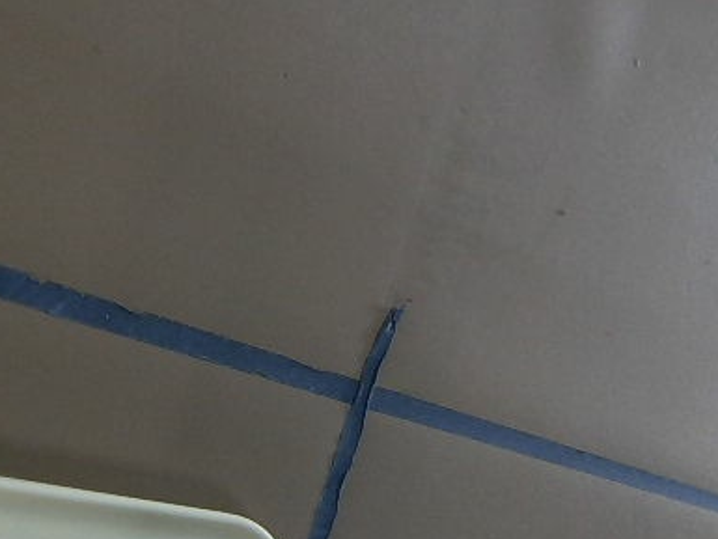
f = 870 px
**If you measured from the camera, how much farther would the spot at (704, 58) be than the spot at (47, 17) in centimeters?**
18.1 centimetres

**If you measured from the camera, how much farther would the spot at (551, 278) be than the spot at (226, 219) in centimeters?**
9.1 centimetres

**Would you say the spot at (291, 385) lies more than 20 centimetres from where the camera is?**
yes

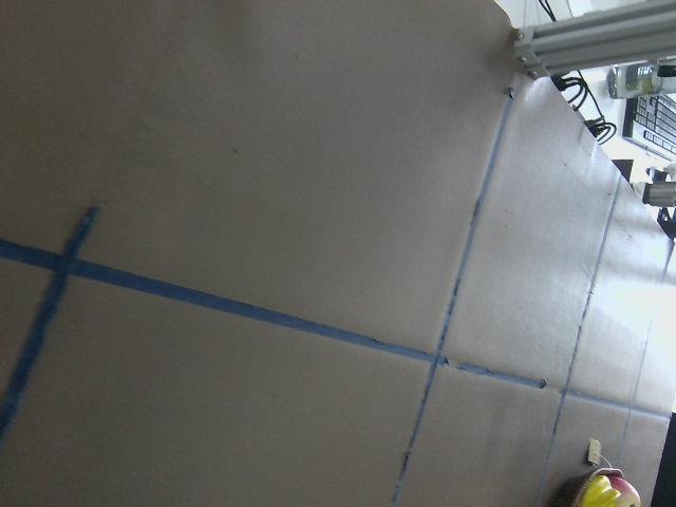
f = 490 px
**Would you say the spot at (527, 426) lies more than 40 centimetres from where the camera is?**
yes

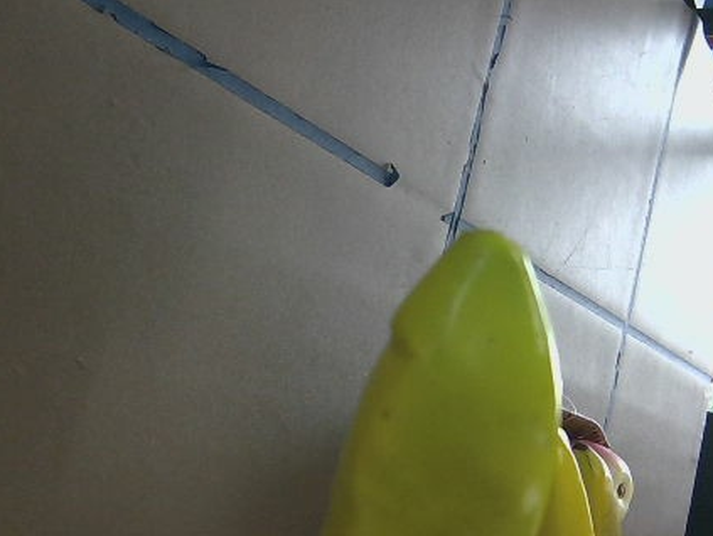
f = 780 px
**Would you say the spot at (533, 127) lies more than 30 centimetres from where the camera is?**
yes

